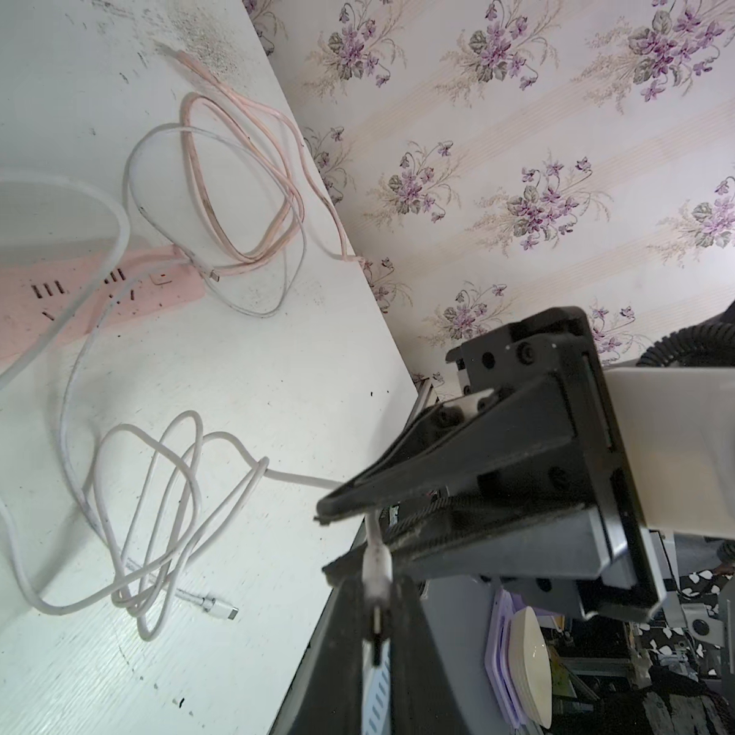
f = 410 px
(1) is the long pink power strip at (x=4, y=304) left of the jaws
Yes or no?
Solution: Yes.
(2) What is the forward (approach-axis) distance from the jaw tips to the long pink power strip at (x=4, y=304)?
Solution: 5.9 inches.
